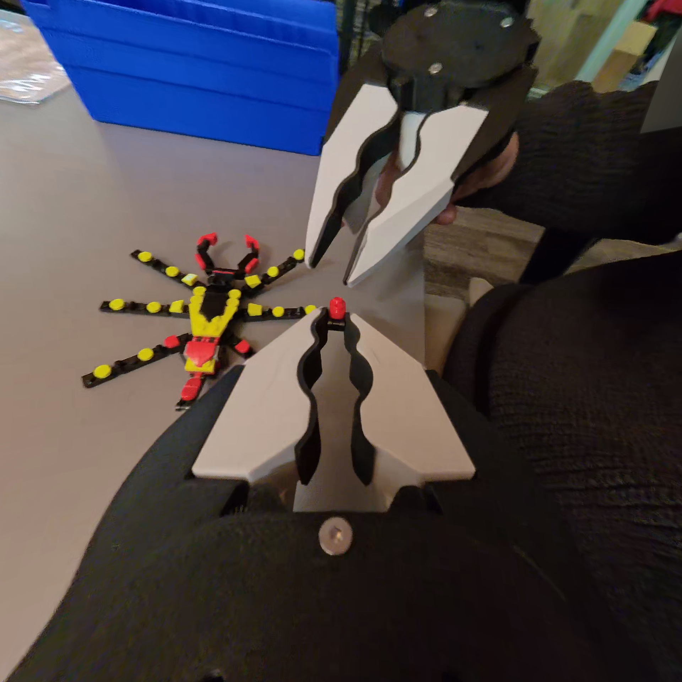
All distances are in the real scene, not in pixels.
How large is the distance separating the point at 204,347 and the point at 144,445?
64mm

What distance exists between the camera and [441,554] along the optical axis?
0.05 m

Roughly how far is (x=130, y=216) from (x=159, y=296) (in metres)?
0.10

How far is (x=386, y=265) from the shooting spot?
0.28 metres

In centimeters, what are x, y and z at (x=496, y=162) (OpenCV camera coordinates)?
(10.0, -11.5, 18.4)

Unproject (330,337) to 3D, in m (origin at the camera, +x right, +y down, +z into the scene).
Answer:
(-0.008, -0.002, 0.224)

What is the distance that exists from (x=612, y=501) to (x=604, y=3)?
179.43 inches

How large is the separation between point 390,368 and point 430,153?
10.7cm

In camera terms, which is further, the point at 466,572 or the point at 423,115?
the point at 423,115

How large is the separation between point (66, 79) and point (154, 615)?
2.000 feet

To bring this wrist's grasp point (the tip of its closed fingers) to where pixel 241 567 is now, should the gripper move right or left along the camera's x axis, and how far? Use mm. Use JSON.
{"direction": "left", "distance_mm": 16}

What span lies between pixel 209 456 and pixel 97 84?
1.449ft

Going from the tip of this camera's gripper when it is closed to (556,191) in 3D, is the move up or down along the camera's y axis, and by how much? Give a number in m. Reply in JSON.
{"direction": "up", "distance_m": 0.104}

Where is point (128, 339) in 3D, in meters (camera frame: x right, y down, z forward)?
(-0.147, -0.001, 0.198)

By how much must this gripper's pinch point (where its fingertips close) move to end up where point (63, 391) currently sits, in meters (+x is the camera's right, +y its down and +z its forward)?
(-0.168, 0.045, 0.021)

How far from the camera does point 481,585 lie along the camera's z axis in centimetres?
4.4

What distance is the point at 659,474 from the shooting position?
122mm

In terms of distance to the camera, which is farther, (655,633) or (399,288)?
(399,288)

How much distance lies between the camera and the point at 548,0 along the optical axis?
8.973 feet

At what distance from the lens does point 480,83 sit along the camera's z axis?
13.7 cm

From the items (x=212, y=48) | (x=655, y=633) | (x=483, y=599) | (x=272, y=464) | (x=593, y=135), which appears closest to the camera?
(x=483, y=599)

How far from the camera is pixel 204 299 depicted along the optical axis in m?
0.20

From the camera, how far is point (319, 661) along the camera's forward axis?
3.8 centimetres

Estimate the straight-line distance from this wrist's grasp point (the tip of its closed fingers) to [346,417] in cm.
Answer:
7.6

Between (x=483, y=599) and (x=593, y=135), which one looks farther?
(x=593, y=135)

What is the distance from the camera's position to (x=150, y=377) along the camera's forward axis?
7.33 inches

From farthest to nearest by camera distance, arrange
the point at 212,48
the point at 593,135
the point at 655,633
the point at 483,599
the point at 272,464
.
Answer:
1. the point at 212,48
2. the point at 593,135
3. the point at 655,633
4. the point at 272,464
5. the point at 483,599
